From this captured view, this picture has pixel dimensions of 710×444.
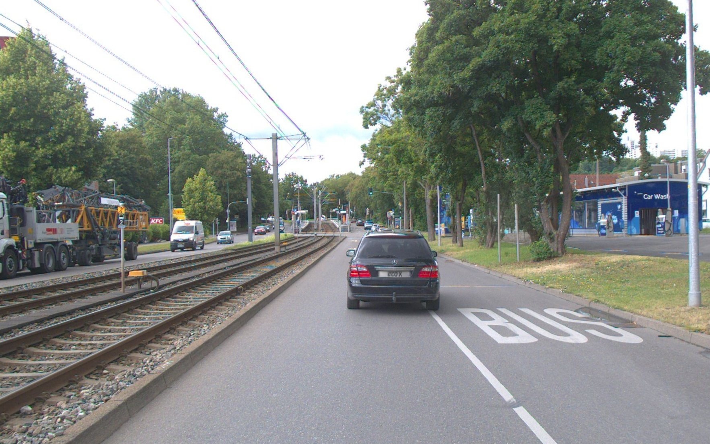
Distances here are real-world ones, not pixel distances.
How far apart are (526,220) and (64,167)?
80.2ft

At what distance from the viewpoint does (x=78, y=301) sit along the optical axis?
14.2 m

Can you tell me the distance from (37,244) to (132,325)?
57.8 ft

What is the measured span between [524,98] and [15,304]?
60.7ft

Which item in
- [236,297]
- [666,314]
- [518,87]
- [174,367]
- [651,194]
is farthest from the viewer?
[651,194]

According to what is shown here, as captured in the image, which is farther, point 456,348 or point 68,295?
point 68,295

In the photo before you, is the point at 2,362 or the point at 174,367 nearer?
the point at 174,367

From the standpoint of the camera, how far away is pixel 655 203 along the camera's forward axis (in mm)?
52762

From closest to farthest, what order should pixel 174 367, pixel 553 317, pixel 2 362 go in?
pixel 174 367 → pixel 2 362 → pixel 553 317

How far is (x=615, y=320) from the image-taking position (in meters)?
11.0

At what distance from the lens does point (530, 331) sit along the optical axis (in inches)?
395

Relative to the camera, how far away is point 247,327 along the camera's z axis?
1025 centimetres

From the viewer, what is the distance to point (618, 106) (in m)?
25.4

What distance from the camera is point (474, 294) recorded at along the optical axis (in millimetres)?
15482

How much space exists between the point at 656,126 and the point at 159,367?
66.4 feet

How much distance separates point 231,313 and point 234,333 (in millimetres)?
1500

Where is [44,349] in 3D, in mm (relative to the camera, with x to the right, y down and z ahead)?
(-4068, 1589, 8651)

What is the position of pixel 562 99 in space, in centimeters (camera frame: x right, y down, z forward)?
(704, -395, 2191)

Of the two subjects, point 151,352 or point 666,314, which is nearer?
point 151,352

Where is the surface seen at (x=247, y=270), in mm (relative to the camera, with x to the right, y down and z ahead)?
(-4010, 1712, 24511)

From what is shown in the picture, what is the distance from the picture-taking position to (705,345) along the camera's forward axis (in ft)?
28.5

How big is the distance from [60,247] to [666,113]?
80.3 ft

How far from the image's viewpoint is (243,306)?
12.2 metres
